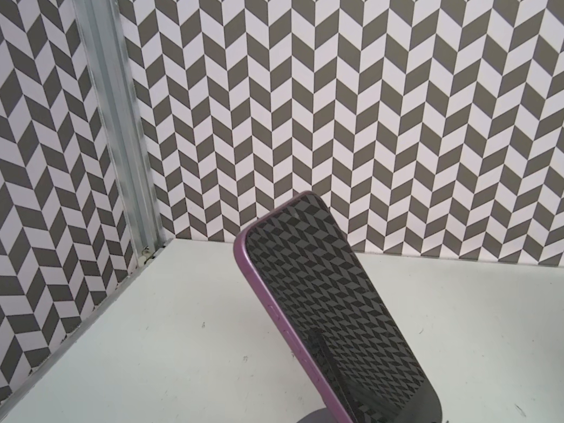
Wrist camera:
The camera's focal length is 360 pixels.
**How far into the scene is point column 76, row 207, counting from the camera?**
40.3 cm.

**please estimate depth for point column 91, row 396**
27.3 cm.

**In this picture, how far from the camera is point column 459, row 258?**
47.3 cm.

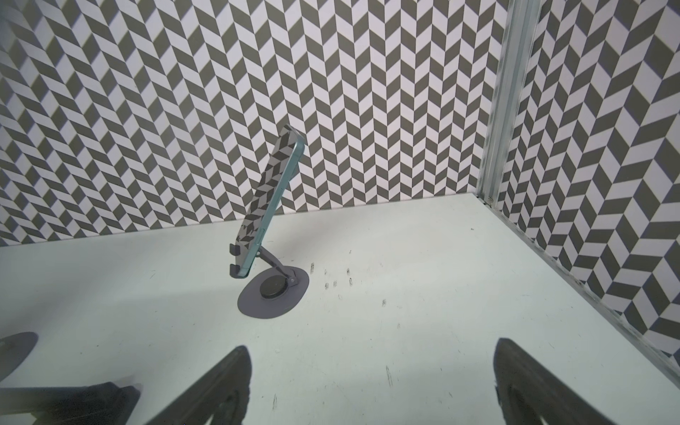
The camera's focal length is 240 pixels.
**How far into the scene is the teal-edged phone seen at column 270, row 205, counting from the camera?**
21.4 cm.

**please estimate depth for the round grey stand seen at column 274, row 294**
29.0 cm.

**In this picture, how far from the camera is point column 310, row 85?**
39.1 cm.

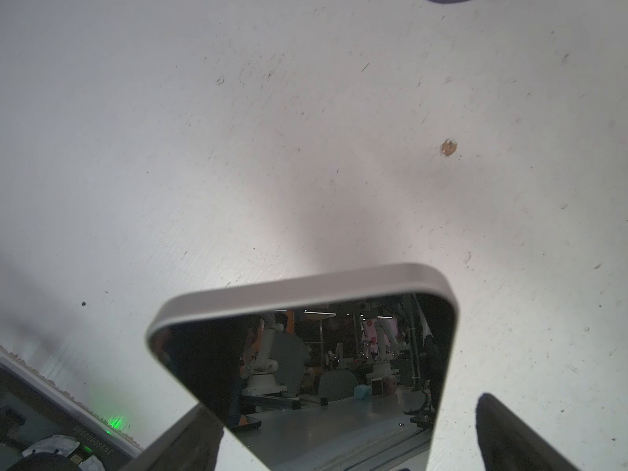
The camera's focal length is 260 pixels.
**How far into the scene is point column 424, row 176, counting from the camera?**
19.3 cm.

**please estimate depth for point column 473, row 252**
19.1 cm.

**In this picture, how far from the camera is point column 278, row 246?**
20.4 cm.

